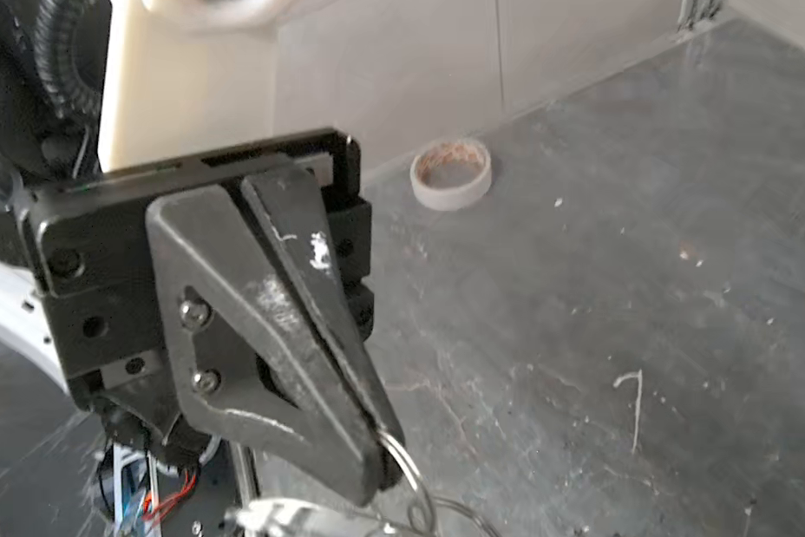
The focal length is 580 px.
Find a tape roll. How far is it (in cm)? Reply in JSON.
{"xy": [452, 169], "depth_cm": 68.5}
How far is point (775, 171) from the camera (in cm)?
56.2
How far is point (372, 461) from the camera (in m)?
0.115
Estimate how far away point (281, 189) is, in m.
0.151
